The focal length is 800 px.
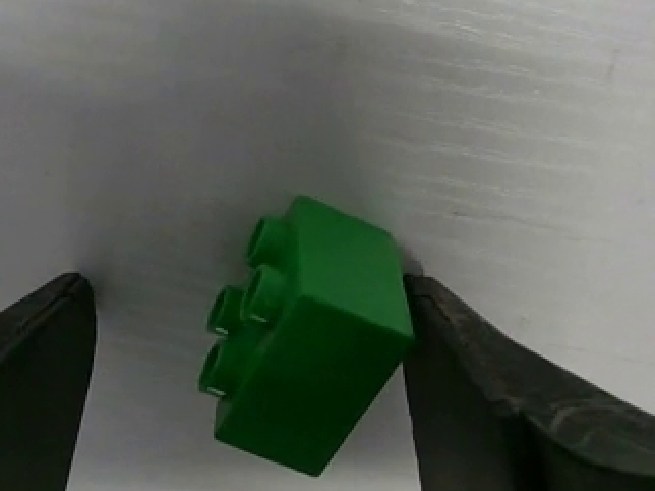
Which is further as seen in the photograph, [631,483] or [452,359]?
[452,359]

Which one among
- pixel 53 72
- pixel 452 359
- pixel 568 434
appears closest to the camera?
pixel 568 434

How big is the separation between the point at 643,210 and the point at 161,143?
86 millimetres

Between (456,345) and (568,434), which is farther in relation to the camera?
(456,345)

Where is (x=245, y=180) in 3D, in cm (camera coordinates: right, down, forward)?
(-1.4, -1.1, 13.8)

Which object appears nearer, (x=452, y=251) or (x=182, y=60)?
(x=182, y=60)

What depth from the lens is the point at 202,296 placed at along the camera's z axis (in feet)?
0.49

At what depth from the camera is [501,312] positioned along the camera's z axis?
0.507 ft

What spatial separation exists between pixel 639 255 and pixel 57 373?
0.341ft

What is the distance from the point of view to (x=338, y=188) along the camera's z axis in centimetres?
14.0

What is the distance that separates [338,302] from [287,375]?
14 millimetres

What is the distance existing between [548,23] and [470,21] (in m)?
0.01

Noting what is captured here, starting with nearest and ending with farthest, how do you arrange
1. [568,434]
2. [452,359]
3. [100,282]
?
1. [568,434]
2. [452,359]
3. [100,282]

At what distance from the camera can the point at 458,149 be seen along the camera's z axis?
0.14 m

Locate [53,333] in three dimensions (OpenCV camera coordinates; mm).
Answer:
(-42, 13, 120)

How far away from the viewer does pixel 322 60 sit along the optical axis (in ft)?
0.42

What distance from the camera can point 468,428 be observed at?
0.317 ft

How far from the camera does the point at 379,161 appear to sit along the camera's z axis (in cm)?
13.7

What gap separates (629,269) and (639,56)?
4.1 cm

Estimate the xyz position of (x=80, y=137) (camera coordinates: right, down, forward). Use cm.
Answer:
(-4.2, -1.8, 13.3)

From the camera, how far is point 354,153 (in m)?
0.14

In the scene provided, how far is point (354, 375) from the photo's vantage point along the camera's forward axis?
12.2 cm

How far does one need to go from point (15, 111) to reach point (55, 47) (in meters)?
0.01
